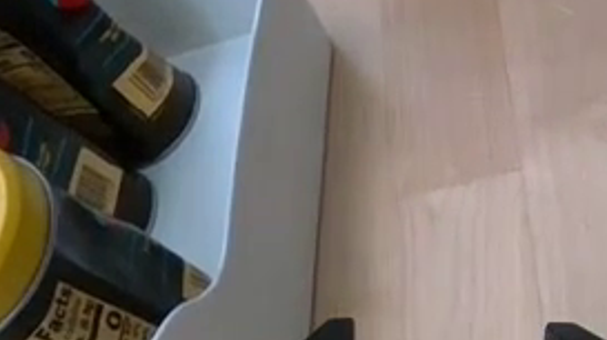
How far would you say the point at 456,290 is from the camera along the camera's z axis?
22.0cm

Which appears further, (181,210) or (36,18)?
(181,210)

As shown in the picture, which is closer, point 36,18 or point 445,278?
point 445,278

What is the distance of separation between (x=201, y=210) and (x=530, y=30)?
139 millimetres

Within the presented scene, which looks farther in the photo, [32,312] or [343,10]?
[343,10]

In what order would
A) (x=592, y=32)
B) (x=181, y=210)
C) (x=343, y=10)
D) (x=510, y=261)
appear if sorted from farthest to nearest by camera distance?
(x=343, y=10)
(x=181, y=210)
(x=592, y=32)
(x=510, y=261)

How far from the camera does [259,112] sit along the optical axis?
227 mm

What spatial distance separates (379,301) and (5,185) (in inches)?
4.72

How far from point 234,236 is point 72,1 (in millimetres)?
114

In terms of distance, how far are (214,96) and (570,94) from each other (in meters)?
0.147

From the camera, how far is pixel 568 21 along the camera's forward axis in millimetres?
251

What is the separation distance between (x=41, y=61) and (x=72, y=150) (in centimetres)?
3.2

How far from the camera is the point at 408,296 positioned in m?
0.227

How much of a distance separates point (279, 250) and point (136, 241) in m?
0.045

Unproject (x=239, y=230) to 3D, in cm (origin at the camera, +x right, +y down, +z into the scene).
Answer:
(-1.8, 1.7, 20.2)

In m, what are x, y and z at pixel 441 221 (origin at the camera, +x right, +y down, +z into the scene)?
(0.046, 0.017, 0.235)

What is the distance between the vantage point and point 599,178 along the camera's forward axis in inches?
8.49

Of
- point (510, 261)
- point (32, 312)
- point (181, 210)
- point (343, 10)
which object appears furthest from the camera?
point (343, 10)

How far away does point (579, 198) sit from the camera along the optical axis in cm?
21.6

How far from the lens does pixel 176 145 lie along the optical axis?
30.5cm

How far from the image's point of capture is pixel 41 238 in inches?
6.36

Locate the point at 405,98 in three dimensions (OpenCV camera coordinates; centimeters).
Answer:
(3.8, -2.6, 26.8)

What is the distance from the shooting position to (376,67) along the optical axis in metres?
0.283
